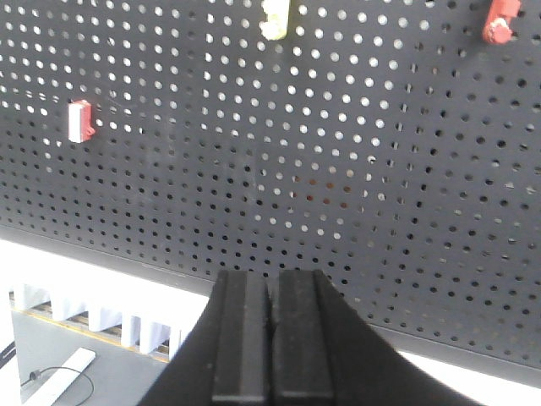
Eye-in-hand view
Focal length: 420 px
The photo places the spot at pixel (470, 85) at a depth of 32.7 cm.
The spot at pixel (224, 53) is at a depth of 37.0 cm.
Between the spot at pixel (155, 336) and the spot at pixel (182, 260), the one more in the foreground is the spot at pixel (182, 260).
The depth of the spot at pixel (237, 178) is 40.8 cm.
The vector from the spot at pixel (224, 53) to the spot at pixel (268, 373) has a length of 33.7 cm.
